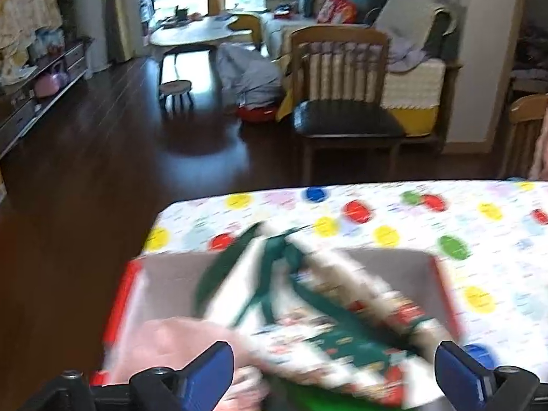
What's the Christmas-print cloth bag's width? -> 10 cm
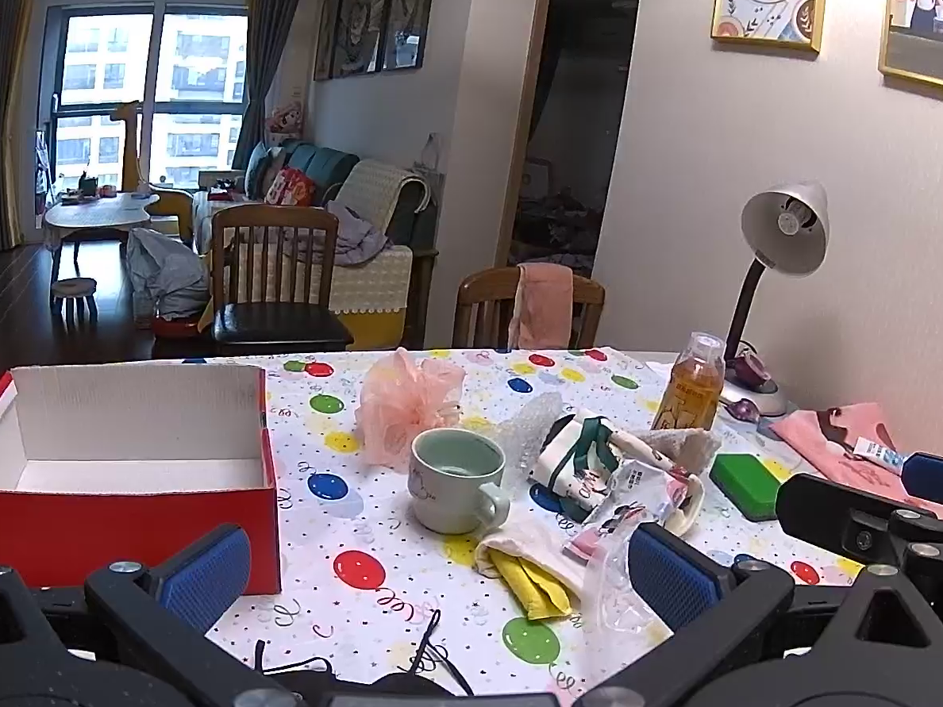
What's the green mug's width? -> 9 cm
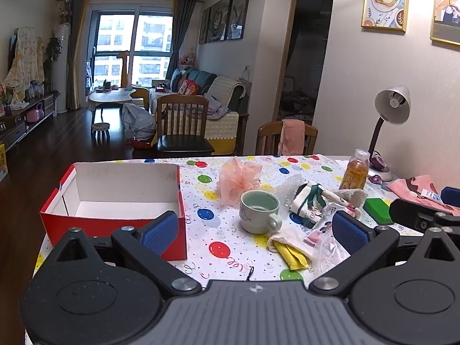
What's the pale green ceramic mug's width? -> 8 cm
